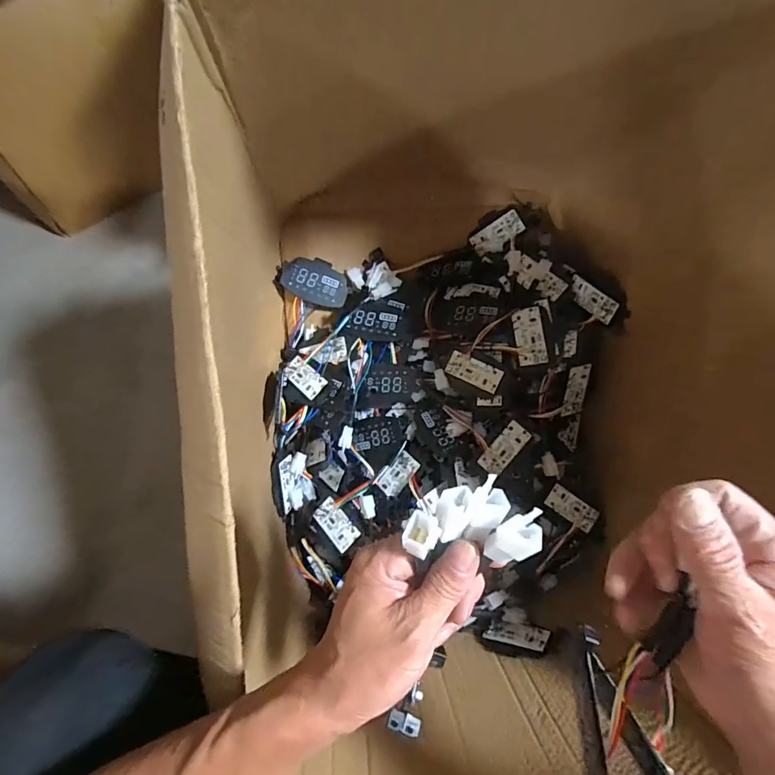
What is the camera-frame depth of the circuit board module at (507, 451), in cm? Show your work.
Edges: (523, 427), (485, 470)
Real size across the line of sight: about 8.5 cm
Size in pixels = sqrt((523 - 485)^2 + (470 - 427)^2) = 57 px
Focal length: about 450 px
Distance = focal length * real size / size in pixels = 450 * 8.5 / 57 = 67.1 cm
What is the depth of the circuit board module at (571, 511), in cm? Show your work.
Edges: (549, 492), (594, 524)
Real size across the line of sight: about 8.3 cm
Size in pixels = sqrt((594 - 549)^2 + (524 - 492)^2) = 55 px
Distance = focal length * real size / size in pixels = 450 * 8.3 / 55 = 67.9 cm
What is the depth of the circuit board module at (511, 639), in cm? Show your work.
Edges: (483, 630), (548, 645)
Real size across the line of sight: about 8.9 cm
Size in pixels = sqrt((548 - 483)^2 + (645 - 630)^2) = 67 px
Distance = focal length * real size / size in pixels = 450 * 8.9 / 67 = 59.8 cm
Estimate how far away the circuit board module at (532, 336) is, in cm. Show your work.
Edges: (524, 308), (534, 366)
Real size across the line of sight: about 8.4 cm
Size in pixels = sqrt((534 - 524)^2 + (366 - 308)^2) = 59 px
Distance = focal length * real size / size in pixels = 450 * 8.4 / 59 = 64.1 cm
